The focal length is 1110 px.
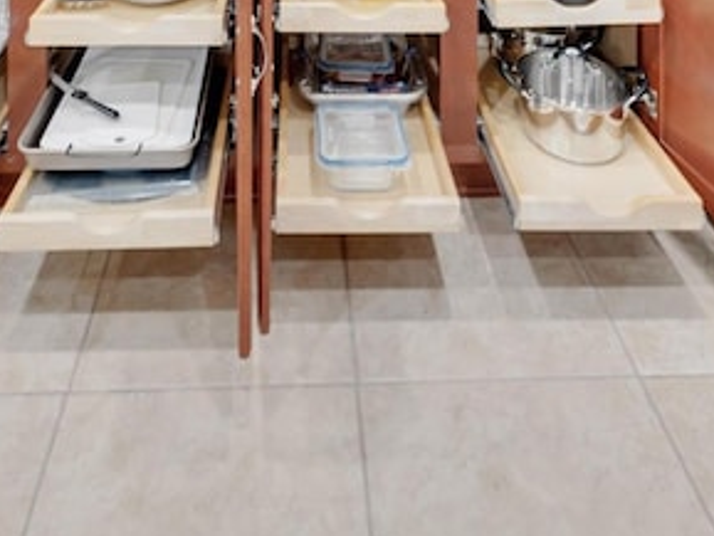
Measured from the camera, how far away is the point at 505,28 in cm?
224

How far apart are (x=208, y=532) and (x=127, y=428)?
28cm

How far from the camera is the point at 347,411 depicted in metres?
1.70

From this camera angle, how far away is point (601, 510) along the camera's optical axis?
150 cm

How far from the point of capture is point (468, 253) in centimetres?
221

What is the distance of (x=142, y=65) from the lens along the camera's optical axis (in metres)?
2.28

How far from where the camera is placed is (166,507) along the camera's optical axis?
4.85ft

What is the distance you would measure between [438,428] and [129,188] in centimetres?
69

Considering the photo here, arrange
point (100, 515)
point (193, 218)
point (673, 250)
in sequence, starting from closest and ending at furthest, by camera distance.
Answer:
point (100, 515) → point (193, 218) → point (673, 250)

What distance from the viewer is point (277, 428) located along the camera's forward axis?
1656 millimetres

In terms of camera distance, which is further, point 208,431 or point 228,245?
point 228,245

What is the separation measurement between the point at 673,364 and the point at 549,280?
0.34 m

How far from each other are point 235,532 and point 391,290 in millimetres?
737

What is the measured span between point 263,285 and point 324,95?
0.53 metres

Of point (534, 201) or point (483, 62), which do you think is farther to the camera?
point (483, 62)

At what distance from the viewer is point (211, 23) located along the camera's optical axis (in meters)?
1.92

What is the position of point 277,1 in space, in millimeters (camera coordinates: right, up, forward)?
(-143, 483, 1980)

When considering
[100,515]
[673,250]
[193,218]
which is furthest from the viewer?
[673,250]

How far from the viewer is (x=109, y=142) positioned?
194cm

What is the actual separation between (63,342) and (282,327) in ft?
1.24

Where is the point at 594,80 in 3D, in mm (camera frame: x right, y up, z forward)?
(496, 394, 2328)

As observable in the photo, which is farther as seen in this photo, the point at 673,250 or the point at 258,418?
the point at 673,250

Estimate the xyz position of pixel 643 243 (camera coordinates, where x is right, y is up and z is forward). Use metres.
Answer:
(0.58, 0.05, 2.26)
